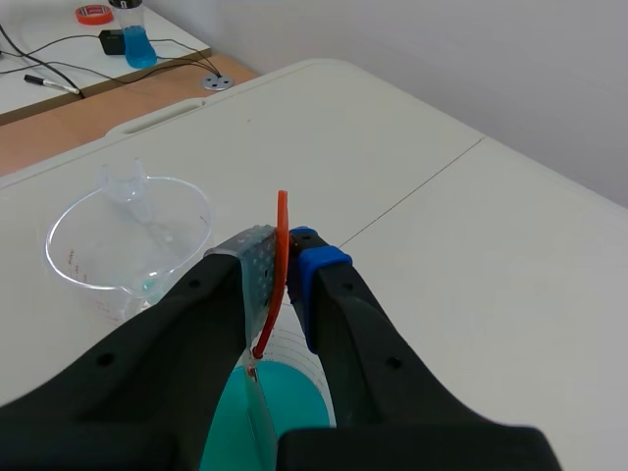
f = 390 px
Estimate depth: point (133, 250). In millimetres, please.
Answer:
approx. 324mm
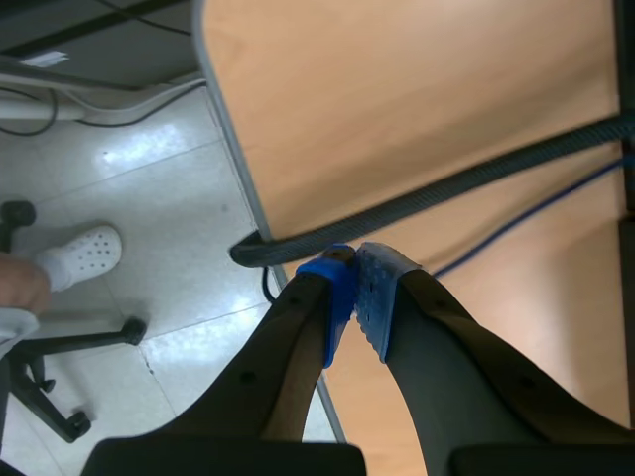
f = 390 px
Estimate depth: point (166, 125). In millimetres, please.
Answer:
approx. 929mm
